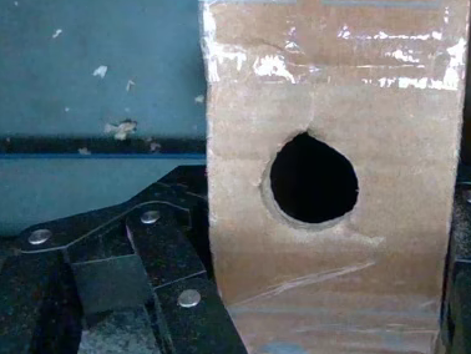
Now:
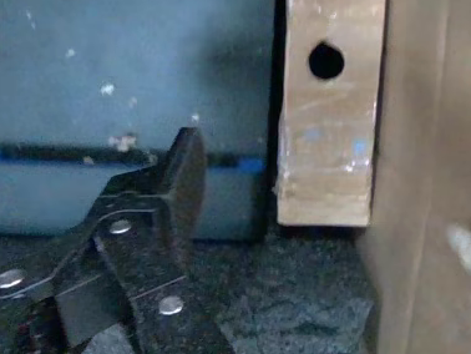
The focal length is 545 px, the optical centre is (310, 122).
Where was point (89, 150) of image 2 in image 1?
[84, 140]
